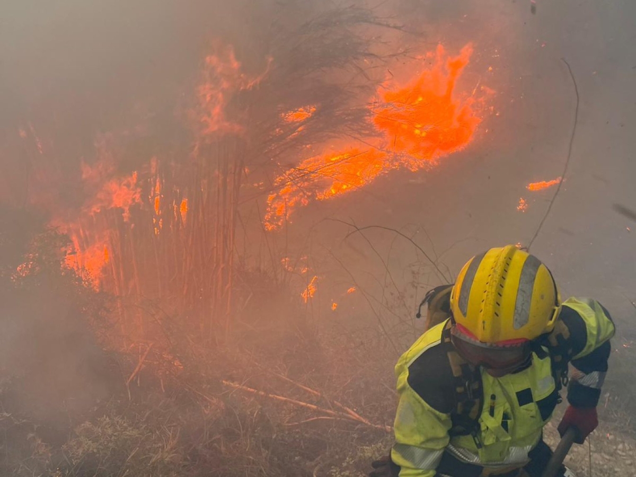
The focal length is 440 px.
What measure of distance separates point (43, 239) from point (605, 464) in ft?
19.3

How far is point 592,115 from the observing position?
433 inches

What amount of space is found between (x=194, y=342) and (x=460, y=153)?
276 inches

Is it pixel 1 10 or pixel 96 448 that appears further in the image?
pixel 1 10

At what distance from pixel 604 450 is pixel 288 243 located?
14.6 feet

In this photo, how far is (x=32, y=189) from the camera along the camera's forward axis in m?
5.19

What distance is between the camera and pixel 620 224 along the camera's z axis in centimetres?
1145

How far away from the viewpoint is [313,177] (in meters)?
6.33

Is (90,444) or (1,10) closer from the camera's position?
(90,444)

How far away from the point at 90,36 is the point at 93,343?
3.68 meters

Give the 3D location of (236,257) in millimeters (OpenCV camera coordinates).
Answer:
(-1056, 244, 5719)

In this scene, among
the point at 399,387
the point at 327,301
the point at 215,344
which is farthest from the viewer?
the point at 327,301

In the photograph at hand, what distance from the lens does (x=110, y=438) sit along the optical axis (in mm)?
3680

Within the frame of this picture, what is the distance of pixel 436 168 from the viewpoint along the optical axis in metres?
9.41

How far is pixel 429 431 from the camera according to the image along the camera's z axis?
1.70m

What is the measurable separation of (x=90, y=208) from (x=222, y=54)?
2.49 m

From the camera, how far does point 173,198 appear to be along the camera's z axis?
5387 millimetres

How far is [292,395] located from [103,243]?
293 cm

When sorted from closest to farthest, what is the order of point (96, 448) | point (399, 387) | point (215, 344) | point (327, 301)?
point (399, 387)
point (96, 448)
point (215, 344)
point (327, 301)

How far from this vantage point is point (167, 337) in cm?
473

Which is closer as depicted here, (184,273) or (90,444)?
(90,444)

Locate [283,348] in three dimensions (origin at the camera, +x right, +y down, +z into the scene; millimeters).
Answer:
(-403, 1276, 5109)

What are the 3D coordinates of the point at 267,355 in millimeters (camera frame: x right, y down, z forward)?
(-577, 1332, 5020)
